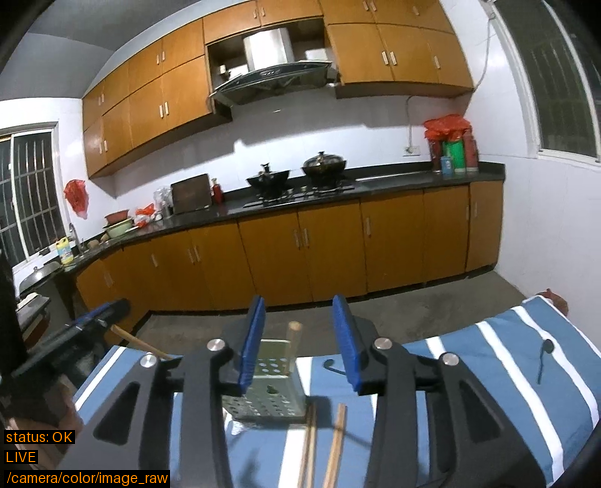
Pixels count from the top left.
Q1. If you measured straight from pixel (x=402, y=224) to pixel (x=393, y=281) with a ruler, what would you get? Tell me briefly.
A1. Going straight from pixel (x=402, y=224) to pixel (x=393, y=281) covers 0.41 meters.

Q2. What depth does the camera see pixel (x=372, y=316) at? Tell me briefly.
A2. Pixel (x=372, y=316) appears at a camera distance of 1.39 meters.

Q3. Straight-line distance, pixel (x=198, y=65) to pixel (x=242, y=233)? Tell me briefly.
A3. The Euclidean distance from pixel (x=198, y=65) to pixel (x=242, y=233) measures 1.35 meters.

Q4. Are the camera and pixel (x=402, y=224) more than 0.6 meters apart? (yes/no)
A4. yes

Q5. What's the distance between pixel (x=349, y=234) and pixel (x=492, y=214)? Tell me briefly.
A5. Between pixel (x=349, y=234) and pixel (x=492, y=214), the distance is 1.14 meters.

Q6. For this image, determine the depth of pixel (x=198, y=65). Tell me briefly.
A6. The distance between the lens and pixel (x=198, y=65) is 1.22 meters.

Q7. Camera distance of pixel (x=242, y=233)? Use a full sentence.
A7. Seen from the camera, pixel (x=242, y=233) lies at a depth of 1.44 meters.

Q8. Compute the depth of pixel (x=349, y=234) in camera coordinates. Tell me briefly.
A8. By my estimate, pixel (x=349, y=234) is 1.39 meters from the camera.

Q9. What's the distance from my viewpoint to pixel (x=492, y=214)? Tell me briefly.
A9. The camera is separated from pixel (x=492, y=214) by 1.24 meters.

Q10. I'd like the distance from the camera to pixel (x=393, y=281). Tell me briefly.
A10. Measured from the camera, pixel (x=393, y=281) is 1.50 meters away.

